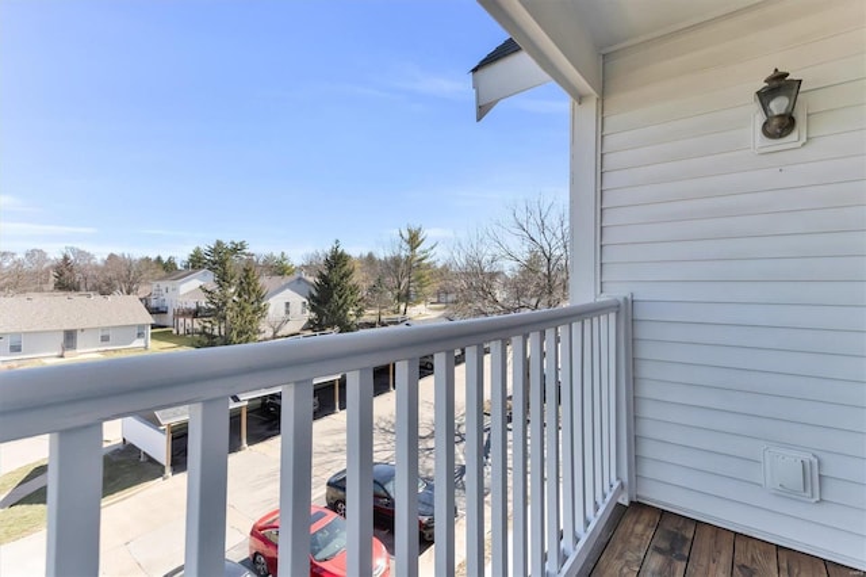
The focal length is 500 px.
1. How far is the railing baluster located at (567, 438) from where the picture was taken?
189 cm
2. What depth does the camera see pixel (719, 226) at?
228 cm
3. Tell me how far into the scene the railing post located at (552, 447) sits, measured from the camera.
179 cm
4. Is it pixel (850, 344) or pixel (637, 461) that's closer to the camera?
pixel (850, 344)
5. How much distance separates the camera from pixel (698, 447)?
234 cm
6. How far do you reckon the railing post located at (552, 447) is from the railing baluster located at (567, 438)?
13 cm
